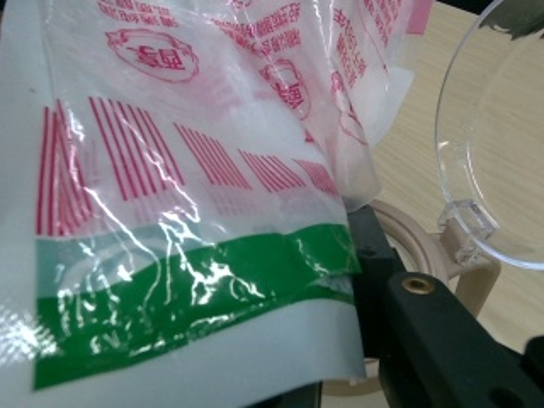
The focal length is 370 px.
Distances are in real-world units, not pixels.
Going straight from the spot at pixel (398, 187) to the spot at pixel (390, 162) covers 1.2 inches.
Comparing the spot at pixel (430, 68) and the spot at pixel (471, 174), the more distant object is the spot at pixel (430, 68).
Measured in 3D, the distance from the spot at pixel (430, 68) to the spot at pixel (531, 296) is 11.2 inches.
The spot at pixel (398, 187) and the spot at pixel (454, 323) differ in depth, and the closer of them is the spot at pixel (454, 323).
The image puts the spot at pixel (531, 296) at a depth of 8.2 inches.
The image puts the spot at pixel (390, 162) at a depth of 11.9 inches.
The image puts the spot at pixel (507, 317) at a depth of 8.0 inches.
